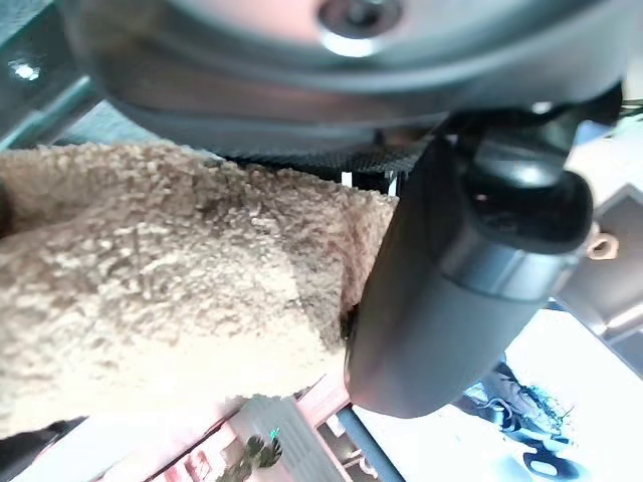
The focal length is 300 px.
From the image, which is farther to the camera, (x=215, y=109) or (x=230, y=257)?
(x=230, y=257)

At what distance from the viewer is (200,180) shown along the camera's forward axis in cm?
8.5

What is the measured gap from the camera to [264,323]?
0.276ft

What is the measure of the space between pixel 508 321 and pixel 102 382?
0.327 feet

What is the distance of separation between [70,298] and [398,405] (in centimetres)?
9.0

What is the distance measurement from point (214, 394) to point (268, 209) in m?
0.058

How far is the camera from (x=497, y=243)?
53 millimetres

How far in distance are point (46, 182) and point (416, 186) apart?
0.317ft

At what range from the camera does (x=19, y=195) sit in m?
0.082

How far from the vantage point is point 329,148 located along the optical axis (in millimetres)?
67

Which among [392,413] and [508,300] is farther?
[392,413]

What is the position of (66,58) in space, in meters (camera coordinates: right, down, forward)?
(-0.209, -0.151, 0.229)

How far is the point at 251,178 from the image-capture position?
0.083 meters

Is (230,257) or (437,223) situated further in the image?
(230,257)

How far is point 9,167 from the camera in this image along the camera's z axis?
0.272 ft

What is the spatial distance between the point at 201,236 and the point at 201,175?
0.057 feet

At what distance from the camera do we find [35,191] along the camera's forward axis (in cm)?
8.1

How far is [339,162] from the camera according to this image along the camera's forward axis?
0.077 m

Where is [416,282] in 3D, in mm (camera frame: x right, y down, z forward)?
(18, 6, 68)

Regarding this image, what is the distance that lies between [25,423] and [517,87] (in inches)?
5.00

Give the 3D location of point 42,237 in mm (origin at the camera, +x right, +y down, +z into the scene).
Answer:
(-73, -4, 74)
